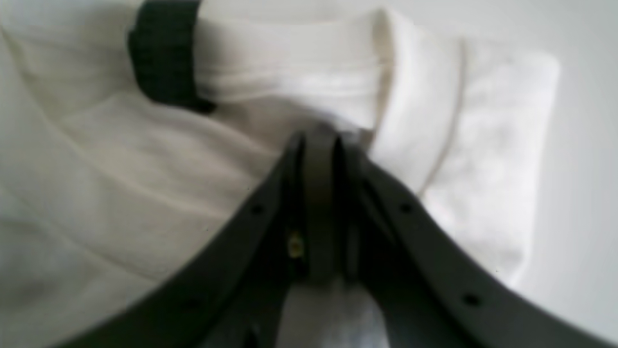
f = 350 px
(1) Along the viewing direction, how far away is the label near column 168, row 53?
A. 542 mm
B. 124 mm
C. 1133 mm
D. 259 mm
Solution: B. 124 mm
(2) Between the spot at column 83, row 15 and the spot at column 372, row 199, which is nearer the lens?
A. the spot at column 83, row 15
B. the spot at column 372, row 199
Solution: B. the spot at column 372, row 199
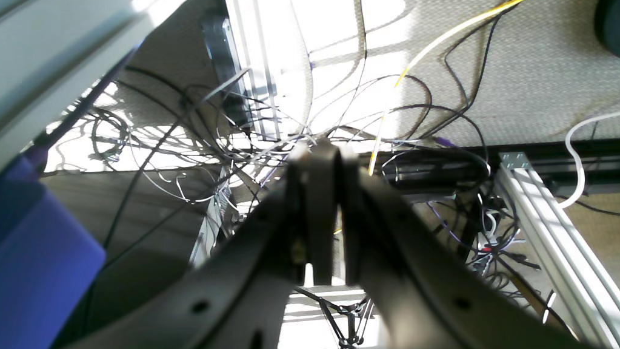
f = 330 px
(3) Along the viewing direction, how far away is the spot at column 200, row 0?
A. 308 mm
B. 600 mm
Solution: B. 600 mm
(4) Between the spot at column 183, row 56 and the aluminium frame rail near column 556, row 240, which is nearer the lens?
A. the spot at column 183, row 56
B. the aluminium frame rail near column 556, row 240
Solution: B. the aluminium frame rail near column 556, row 240
